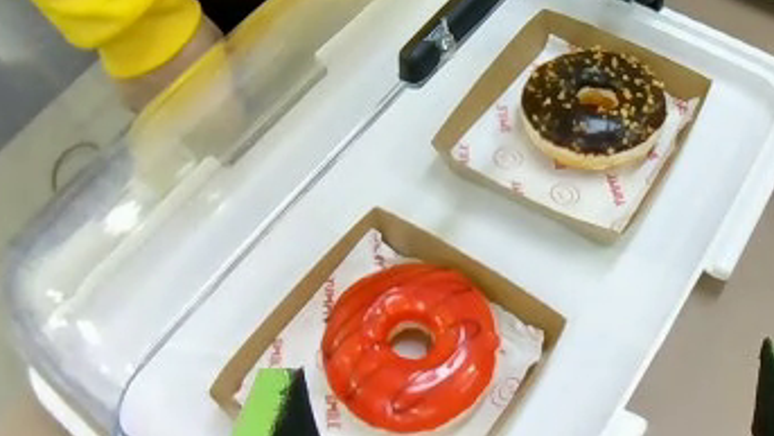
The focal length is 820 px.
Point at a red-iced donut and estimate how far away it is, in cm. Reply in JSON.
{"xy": [398, 391], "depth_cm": 38.4}
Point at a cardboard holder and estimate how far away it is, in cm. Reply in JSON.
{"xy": [684, 82], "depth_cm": 53.9}
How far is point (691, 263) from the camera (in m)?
0.46
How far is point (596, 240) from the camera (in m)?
0.47
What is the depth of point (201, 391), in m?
0.42
